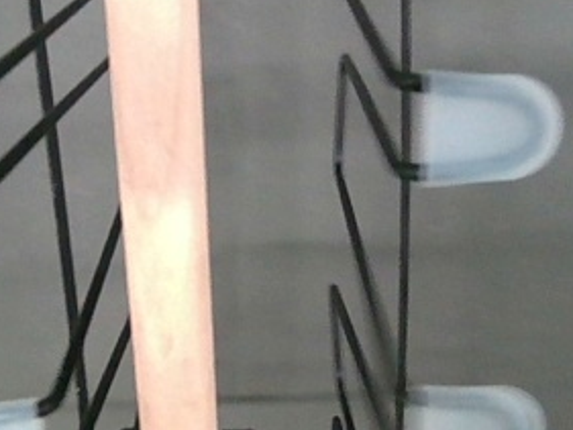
<question>How far does the camera sit from pixel [482, 253]? No need to be exact.</question>
<answer>Pixel [482, 253] sits about 40 centimeters away.</answer>
<question>How far into the scene is pixel [213, 170], counting from the camera? No need to be exact.</question>
<answer>I'd say 38 centimeters.</answer>
<question>Looking at this photo, what's the depth of pixel [31, 100]? No need to be exact.</question>
<answer>37 centimeters.</answer>
<question>Report the depth value at pixel [70, 117]. No need to be exact.</question>
<answer>Close to 37 centimeters.</answer>
